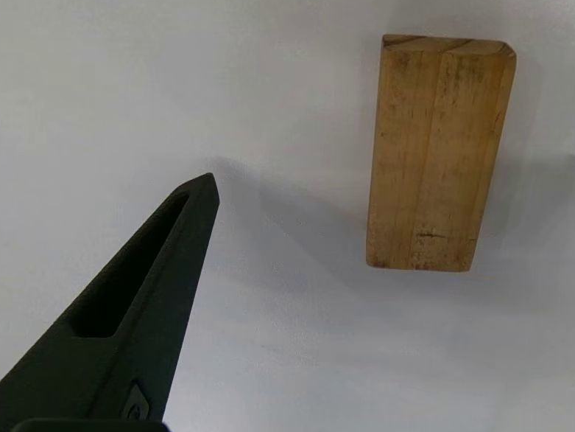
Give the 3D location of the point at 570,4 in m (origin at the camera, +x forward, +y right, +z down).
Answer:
(0.113, 0.073, -0.055)

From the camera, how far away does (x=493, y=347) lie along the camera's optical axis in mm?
176

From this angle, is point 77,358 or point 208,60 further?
point 208,60

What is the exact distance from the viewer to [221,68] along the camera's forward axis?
0.454 ft

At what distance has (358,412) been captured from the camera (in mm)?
205

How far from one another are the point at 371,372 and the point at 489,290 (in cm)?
6.1

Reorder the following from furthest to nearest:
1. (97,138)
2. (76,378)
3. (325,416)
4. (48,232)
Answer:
(325,416) > (48,232) > (97,138) > (76,378)

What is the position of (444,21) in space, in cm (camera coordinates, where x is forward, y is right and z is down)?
(12.1, 4.2, -5.2)

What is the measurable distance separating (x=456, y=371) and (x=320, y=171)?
0.336ft

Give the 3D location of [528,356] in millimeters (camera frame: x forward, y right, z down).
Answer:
(175, 95, 55)

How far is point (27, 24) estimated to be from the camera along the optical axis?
14.2 centimetres

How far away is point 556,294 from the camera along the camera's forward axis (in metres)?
0.158

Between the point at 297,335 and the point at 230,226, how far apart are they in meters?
0.053

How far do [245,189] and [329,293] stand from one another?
4.9 centimetres

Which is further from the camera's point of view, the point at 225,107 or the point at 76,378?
the point at 225,107

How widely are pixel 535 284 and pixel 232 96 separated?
0.394 ft

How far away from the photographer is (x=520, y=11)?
116mm

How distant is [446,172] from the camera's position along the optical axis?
11.8 centimetres

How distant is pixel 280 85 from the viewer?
0.138m

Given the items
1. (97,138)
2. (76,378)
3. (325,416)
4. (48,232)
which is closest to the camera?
(76,378)

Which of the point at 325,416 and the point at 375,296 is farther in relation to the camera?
the point at 325,416

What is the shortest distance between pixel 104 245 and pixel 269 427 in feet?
0.360

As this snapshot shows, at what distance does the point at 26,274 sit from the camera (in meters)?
0.190
